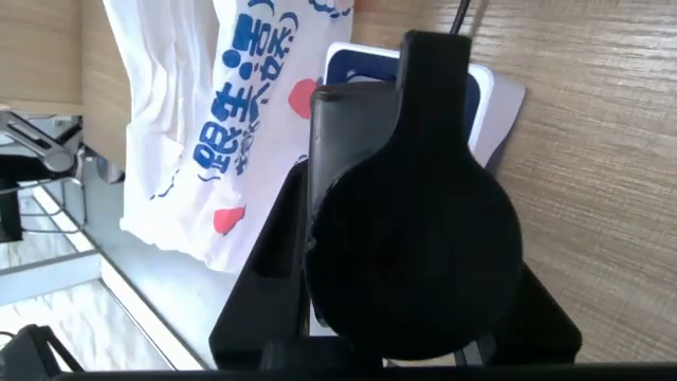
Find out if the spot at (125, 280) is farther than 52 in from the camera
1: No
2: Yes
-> 2
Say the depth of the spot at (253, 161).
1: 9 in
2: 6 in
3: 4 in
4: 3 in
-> 1
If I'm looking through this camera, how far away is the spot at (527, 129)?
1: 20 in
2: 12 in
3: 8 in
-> 3
